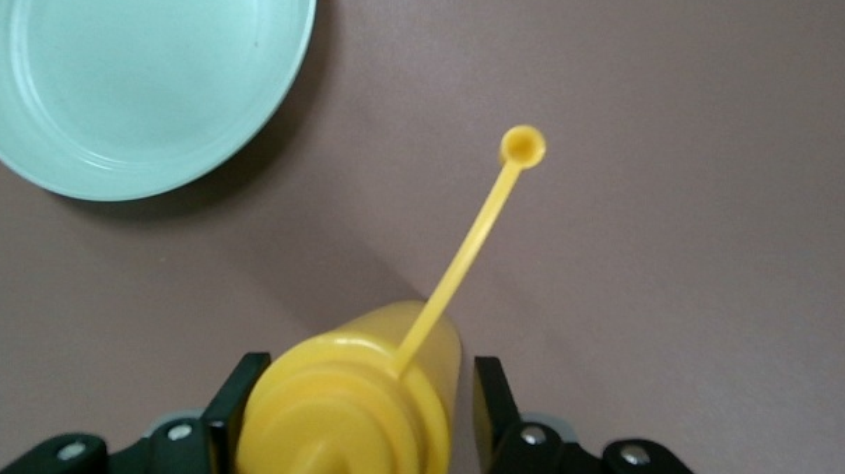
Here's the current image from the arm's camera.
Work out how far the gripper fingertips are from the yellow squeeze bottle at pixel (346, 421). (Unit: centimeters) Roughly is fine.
5 centimeters.
